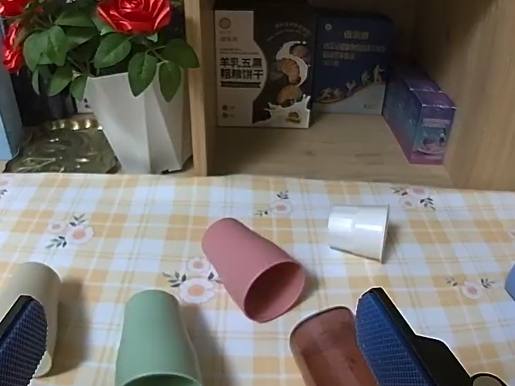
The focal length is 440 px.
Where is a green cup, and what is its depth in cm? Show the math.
Location: (159, 385)
Opposite edges: (117, 355), (196, 355)
Apparent span = 196 − 117 = 79 px
Real span ≈ 6.2 cm
Distance = focal length × real span ÷ apparent span = 440 × 6.2 ÷ 79 = 34.5 cm
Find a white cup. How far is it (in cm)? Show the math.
Location: (358, 230)
Opposite edges: (354, 253), (359, 206)
Apparent span = √((359 − 354)² + (253 − 206)²) = 47 px
Real span ≈ 5.3 cm
Distance = focal length × real span ÷ apparent span = 440 × 5.3 ÷ 47 = 49.6 cm
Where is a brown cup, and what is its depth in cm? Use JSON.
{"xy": [339, 379], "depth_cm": 29.3}
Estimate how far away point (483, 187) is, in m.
0.58
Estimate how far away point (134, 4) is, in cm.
44.7
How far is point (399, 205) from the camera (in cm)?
55.6
